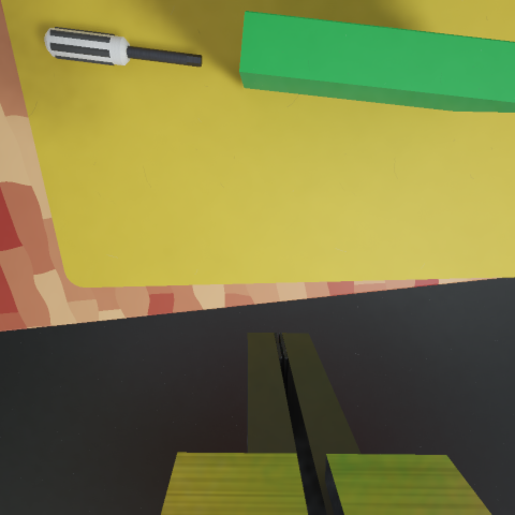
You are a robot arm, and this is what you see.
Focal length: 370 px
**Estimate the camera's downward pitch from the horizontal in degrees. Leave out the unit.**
68

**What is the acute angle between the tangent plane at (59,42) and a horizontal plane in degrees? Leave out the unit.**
7

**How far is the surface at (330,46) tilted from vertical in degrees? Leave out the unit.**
90

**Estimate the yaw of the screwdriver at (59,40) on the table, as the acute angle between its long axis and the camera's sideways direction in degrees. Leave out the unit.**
7

